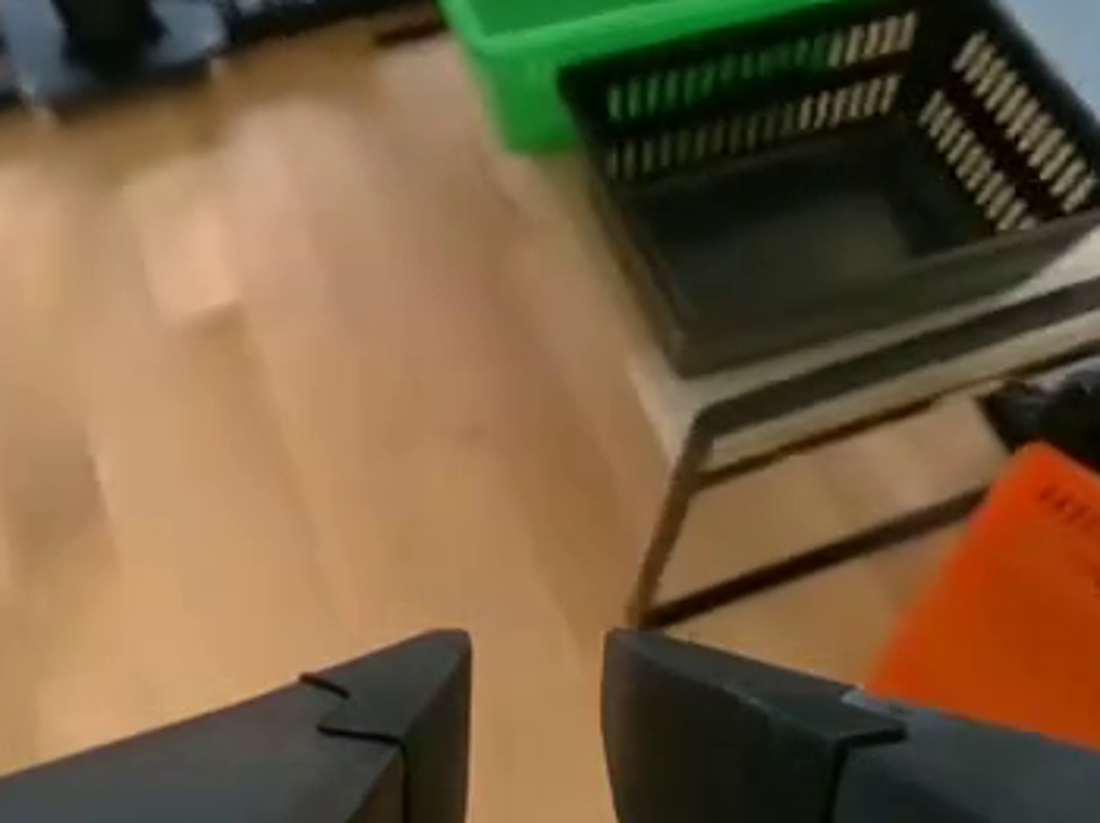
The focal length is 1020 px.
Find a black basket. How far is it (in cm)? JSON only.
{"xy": [859, 164], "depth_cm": 39.6}
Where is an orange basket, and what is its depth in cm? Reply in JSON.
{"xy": [1089, 629], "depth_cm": 42.4}
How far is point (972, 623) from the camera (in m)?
0.431
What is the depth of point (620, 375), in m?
0.525
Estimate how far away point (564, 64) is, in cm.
35.0
